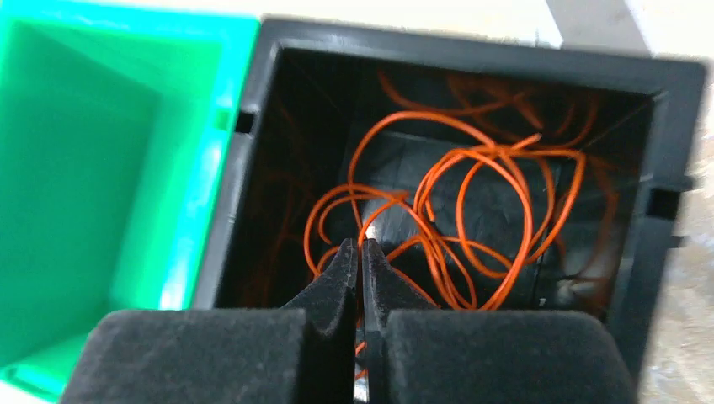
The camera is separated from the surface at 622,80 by 88 millimeters.
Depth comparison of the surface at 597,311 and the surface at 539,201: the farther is the surface at 539,201.
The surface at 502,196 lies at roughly 162 millimeters from the camera.
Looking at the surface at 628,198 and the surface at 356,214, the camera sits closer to the surface at 628,198.
